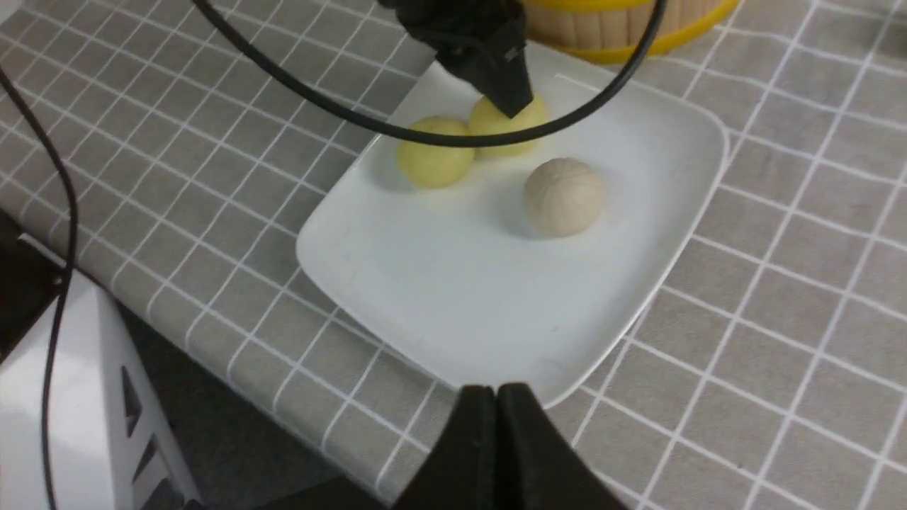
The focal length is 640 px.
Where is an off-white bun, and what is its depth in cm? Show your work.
Position in the image: (565, 186)
Edge pixels: (524, 197), (605, 197)
Span in pixels = 605 - 524 = 81 px
Actual span ≈ 5.3 cm
Depth = focal length * actual span / span in pixels = 640 * 5.3 / 81 = 41.9 cm
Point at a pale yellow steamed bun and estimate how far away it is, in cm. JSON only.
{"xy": [433, 165], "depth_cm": 45.0}
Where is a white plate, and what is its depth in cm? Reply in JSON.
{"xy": [505, 307], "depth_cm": 43.1}
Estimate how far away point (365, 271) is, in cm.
47.0
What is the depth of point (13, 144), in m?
0.670
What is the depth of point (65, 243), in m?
0.584
